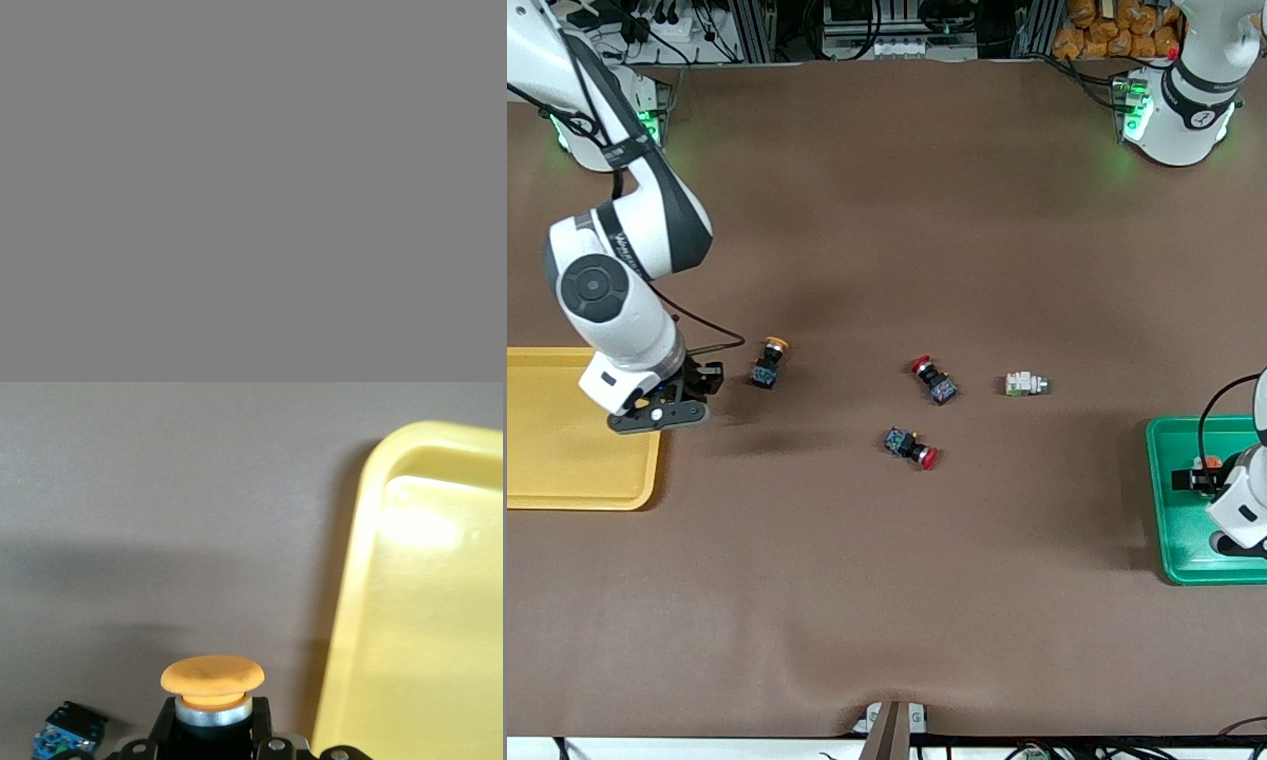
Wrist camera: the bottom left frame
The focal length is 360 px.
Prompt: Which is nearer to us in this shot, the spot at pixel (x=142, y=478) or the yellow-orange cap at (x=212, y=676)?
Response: the yellow-orange cap at (x=212, y=676)

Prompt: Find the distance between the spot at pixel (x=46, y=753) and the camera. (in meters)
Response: 0.213 meters

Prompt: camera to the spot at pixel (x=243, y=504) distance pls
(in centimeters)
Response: 23.0 centimeters

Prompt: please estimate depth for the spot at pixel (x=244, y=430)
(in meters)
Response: 0.227 meters

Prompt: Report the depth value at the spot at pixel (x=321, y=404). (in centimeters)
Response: 22.8 centimeters

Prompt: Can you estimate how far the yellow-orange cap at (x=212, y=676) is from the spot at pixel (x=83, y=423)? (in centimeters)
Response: 18.2 centimeters

